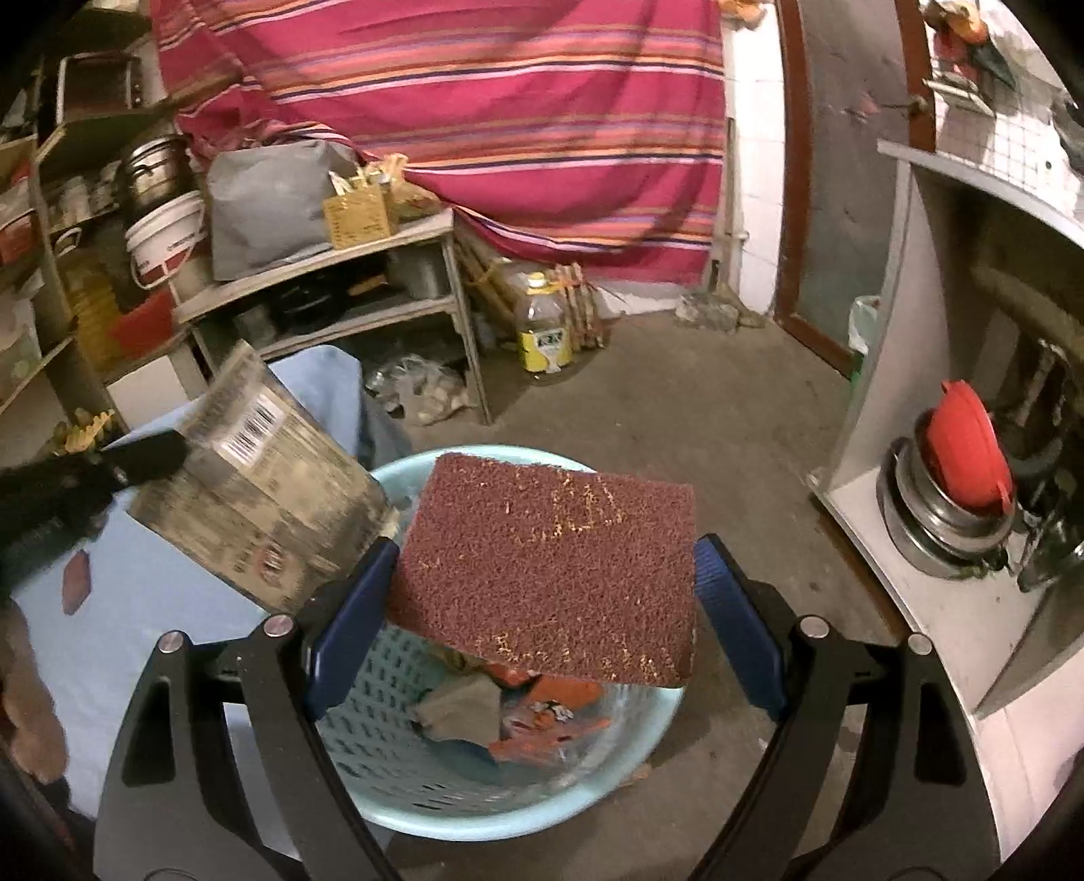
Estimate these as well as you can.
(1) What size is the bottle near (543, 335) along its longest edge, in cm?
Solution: approximately 31.5cm
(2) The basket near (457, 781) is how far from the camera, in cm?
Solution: approximately 24.2cm
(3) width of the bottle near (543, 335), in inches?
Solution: approximately 5.8in
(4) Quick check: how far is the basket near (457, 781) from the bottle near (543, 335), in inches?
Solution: approximately 43.4in
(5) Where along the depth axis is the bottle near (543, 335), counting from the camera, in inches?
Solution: approximately 46.8in
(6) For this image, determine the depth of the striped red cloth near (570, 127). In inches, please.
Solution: approximately 40.7in
